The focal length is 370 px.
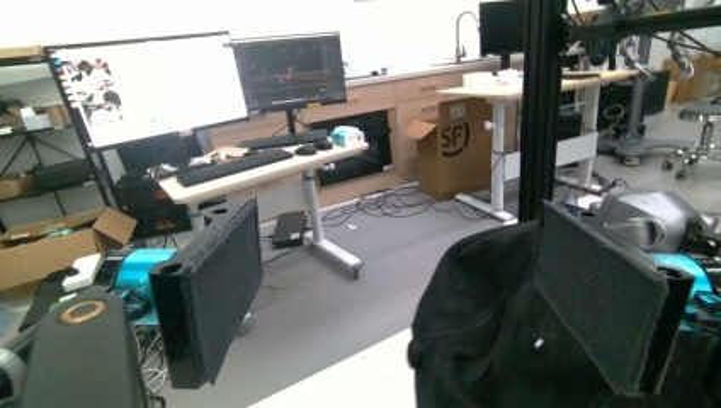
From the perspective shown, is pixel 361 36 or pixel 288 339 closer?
pixel 288 339

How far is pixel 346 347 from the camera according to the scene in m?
1.360

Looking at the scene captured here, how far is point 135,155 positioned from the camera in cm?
248.2

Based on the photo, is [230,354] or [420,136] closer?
[230,354]

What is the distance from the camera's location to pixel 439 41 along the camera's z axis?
319.2 centimetres

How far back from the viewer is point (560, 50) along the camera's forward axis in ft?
3.373

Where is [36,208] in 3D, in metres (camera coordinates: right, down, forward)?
(-2.152, 0.028, 2.430)

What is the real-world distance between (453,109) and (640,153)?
154.5 centimetres

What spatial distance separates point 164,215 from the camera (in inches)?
97.98

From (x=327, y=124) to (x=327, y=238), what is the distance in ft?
2.675

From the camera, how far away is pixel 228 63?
1.484m

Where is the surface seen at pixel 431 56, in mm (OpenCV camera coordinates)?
(608, -1275, 3192)

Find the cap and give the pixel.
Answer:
[500,332]

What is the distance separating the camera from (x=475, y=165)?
2483 millimetres

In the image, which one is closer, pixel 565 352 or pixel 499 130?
pixel 565 352

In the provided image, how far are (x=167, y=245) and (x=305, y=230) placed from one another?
924 millimetres

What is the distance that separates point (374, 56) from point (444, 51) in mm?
740

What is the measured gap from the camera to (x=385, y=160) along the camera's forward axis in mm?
2789
